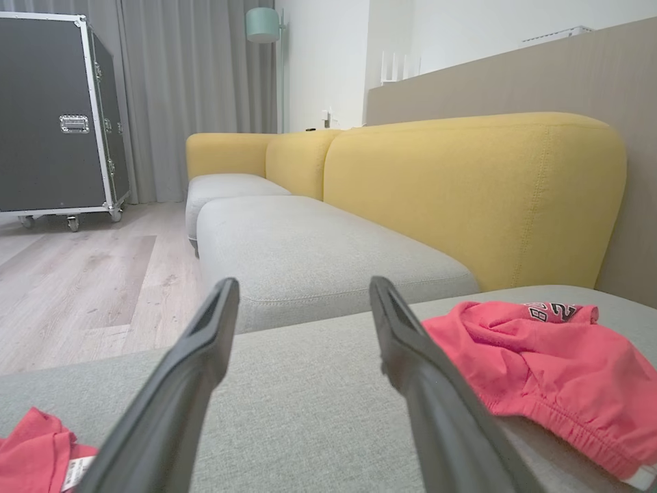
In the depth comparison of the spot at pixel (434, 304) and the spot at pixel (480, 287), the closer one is the spot at pixel (434, 304).
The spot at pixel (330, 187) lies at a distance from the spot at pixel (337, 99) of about 84.0 cm.
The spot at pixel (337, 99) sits 216.6 cm from the camera.
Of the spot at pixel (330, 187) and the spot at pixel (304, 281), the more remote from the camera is the spot at pixel (330, 187).
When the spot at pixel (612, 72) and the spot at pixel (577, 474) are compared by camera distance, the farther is the spot at pixel (612, 72).
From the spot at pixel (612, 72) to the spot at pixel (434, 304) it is 79.8 cm.
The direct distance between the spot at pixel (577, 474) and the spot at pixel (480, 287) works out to 62.0 cm.
